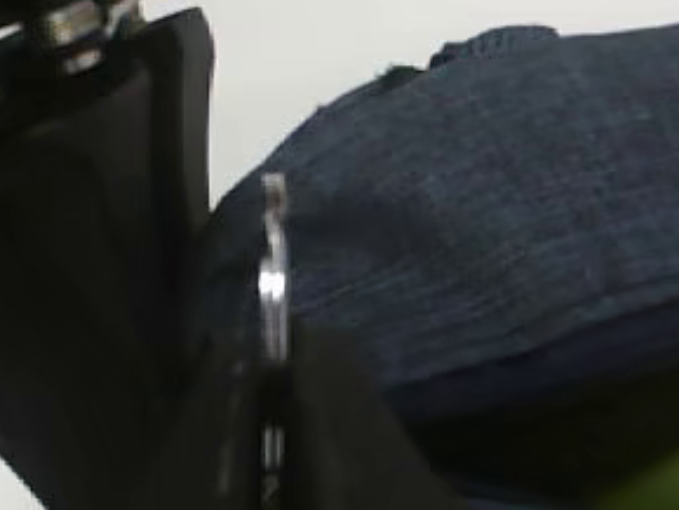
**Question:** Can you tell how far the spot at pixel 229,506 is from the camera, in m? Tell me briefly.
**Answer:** It's 0.085 m away.

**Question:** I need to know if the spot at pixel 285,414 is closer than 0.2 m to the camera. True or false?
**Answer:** True

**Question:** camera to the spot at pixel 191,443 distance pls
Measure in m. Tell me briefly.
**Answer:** 0.093 m or so.

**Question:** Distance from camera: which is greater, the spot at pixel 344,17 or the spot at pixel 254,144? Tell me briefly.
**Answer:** The spot at pixel 344,17 is farther.

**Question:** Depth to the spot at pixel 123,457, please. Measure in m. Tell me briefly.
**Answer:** Roughly 0.152 m from the viewpoint.

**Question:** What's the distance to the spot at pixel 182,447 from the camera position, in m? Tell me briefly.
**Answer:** Roughly 0.093 m from the viewpoint.

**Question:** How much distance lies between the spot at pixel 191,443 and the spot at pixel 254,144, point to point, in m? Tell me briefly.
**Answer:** Just about 0.388 m.

